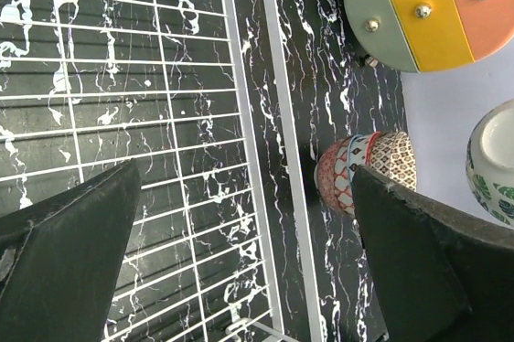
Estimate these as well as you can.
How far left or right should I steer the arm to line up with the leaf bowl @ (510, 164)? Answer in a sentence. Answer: The lateral offset of the leaf bowl @ (510, 164) from the gripper fingertips is 7.8 in right.
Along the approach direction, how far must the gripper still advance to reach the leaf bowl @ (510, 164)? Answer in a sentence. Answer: For the fingertips to be even with the leaf bowl @ (510, 164), the arm must advance 2.7 in.
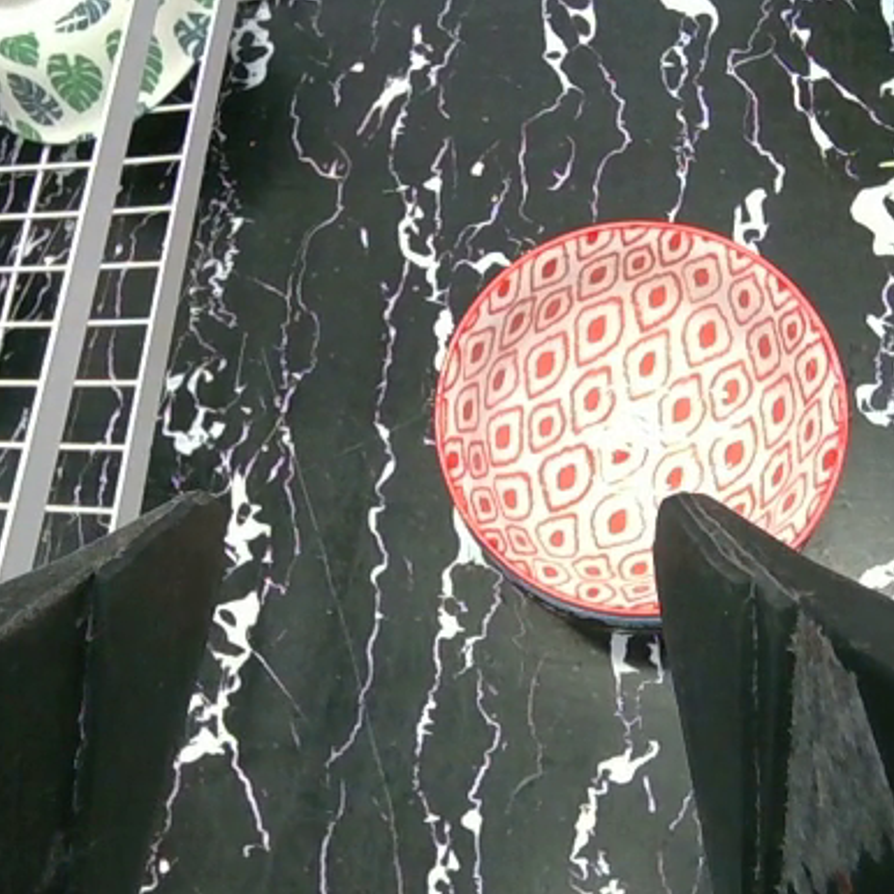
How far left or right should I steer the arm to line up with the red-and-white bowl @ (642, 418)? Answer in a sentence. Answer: The lateral offset of the red-and-white bowl from the gripper fingertips is 2.5 in right.
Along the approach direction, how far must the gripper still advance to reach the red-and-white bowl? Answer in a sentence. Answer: For the fingertips to be even with the red-and-white bowl, the arm must advance 4.4 in.
